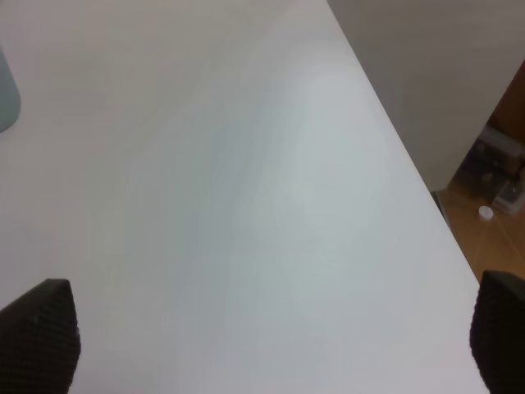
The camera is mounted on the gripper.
Question for the scene: gripper goes 50 cm ahead in its facing direction — is the teal cup at <6, 93> still beyond it? Yes or no? no
By how much, and which way, is the teal cup at <6, 93> off to the side of the gripper? Give it in centimetres. Number only. Count right as positive. -21.8
